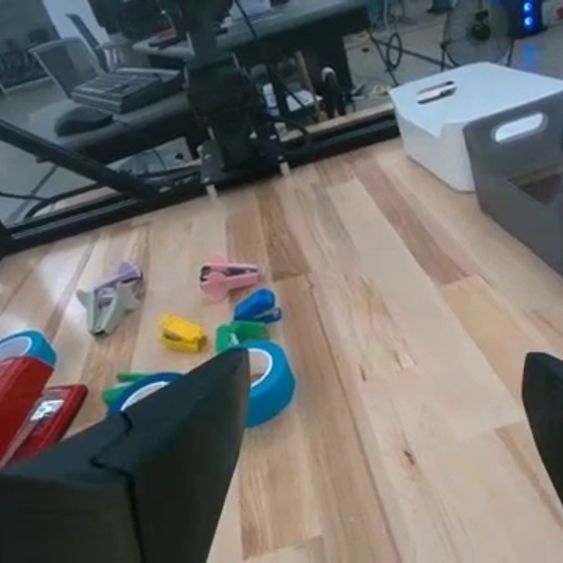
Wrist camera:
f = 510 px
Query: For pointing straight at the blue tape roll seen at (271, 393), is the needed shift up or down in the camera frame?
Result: Down
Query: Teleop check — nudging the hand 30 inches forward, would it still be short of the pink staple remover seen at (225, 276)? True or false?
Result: False
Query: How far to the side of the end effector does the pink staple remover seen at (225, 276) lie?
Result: 4.8 inches left
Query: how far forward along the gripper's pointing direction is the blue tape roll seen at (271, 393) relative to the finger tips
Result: 7.6 inches
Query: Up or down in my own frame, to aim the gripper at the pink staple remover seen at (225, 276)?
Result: Down
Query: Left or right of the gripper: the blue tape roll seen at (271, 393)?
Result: Left
